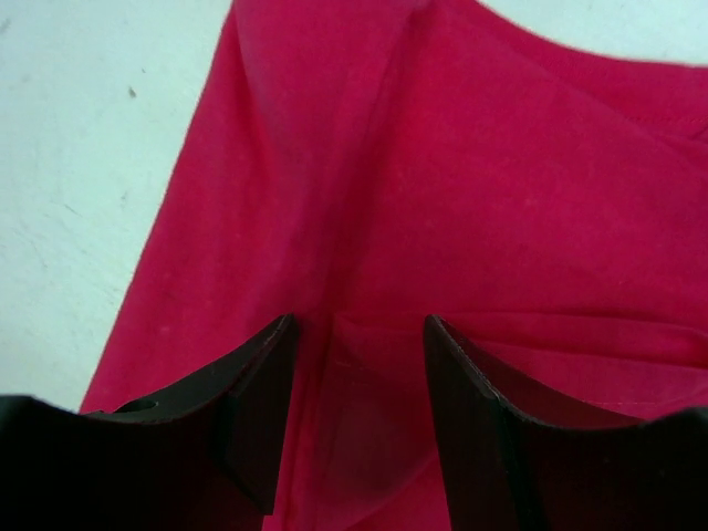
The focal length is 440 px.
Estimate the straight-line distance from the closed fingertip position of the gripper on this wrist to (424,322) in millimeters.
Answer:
22

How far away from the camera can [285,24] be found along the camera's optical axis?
0.15m

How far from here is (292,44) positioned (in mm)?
153

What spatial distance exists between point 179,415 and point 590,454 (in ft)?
0.18

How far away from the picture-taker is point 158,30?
16.9 cm

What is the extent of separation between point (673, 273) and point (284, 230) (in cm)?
13.5

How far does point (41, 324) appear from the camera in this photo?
18.1 cm

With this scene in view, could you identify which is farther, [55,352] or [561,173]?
[55,352]

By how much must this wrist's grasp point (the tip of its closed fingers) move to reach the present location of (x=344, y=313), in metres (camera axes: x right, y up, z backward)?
(-0.005, 0.003, -0.014)

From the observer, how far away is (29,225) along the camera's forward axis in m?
0.18

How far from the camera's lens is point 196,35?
0.548 feet

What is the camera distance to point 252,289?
0.535 feet

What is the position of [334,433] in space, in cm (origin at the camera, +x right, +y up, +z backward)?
(-1.1, -6.1, -16.5)

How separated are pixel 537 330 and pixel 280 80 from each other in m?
0.13

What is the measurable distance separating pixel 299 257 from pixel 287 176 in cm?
3.0

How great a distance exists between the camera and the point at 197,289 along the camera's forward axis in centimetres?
16.9

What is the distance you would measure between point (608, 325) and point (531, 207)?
0.05 m

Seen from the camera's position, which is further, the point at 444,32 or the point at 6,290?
the point at 6,290

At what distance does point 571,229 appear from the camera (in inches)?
5.91

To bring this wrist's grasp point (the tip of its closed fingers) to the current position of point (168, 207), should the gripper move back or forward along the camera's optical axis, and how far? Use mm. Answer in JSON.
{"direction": "forward", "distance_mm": 21}

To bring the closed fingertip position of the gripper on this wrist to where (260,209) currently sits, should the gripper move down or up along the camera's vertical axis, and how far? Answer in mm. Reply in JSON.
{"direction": "up", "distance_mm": 41}

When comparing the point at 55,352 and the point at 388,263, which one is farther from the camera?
the point at 55,352

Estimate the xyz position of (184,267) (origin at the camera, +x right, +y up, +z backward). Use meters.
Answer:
(-0.070, 0.002, -0.170)

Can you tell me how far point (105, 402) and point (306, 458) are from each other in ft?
0.28

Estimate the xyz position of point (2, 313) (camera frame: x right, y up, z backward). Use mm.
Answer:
(-153, -17, -183)
